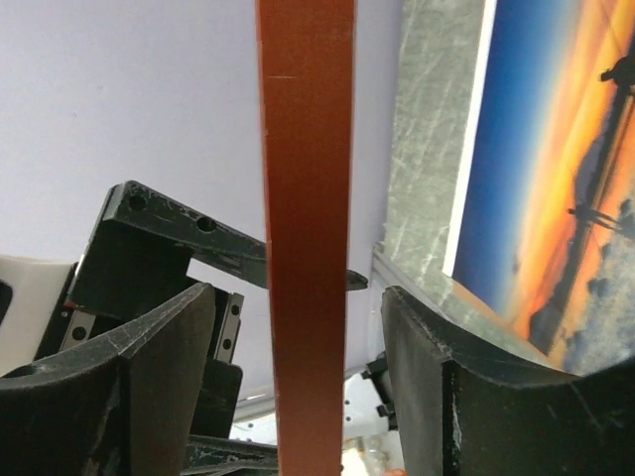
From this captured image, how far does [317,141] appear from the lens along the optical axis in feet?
0.341

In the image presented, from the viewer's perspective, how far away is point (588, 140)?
0.370 metres

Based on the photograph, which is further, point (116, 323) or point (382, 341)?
point (382, 341)

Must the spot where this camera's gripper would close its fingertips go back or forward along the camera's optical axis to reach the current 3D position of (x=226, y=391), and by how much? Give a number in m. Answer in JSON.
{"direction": "forward", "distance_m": 0.082}

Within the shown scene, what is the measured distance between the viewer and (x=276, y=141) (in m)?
0.103

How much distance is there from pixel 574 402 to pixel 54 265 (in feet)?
0.666

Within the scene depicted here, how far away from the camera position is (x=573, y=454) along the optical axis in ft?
0.149

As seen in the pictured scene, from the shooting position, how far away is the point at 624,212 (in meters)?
0.351

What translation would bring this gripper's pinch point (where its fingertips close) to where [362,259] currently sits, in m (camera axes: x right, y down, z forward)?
(0.092, 0.022, 0.666)

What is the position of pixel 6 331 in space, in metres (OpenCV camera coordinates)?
(-0.128, 0.039, 0.175)

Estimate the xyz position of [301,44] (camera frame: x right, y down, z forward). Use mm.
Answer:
(-4, -42, 94)

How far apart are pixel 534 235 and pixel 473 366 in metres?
0.419

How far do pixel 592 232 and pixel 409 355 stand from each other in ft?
1.159

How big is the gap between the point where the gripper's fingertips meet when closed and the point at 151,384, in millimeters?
66

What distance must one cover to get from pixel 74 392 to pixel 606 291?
0.430 meters

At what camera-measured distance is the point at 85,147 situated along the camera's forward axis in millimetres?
564

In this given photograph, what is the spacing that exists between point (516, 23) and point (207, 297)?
17.05 inches

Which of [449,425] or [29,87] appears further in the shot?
[29,87]

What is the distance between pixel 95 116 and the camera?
0.552 metres

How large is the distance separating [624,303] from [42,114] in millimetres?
663

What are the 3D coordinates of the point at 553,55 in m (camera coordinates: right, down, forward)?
(0.215, -0.167, 0.389)

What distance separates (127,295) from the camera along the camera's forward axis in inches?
7.89

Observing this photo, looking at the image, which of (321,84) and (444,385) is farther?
(321,84)

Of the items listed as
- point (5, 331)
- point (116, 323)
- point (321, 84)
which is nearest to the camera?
point (321, 84)

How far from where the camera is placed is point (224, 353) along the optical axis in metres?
0.241

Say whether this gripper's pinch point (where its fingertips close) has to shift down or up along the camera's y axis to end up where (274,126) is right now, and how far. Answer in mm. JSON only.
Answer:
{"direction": "up", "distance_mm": 44}

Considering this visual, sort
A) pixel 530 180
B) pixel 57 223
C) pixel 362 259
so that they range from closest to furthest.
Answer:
pixel 530 180 → pixel 57 223 → pixel 362 259
